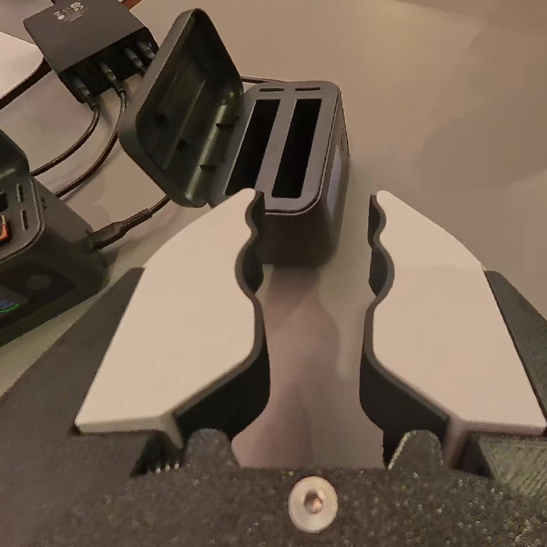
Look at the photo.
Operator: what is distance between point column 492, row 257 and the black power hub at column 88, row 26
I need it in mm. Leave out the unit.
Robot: 317
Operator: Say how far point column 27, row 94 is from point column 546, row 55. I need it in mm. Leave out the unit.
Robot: 367
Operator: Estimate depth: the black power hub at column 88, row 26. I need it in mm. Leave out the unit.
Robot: 295
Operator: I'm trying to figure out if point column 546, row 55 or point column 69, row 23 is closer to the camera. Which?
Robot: point column 546, row 55
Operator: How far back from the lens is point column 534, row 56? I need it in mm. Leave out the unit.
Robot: 214
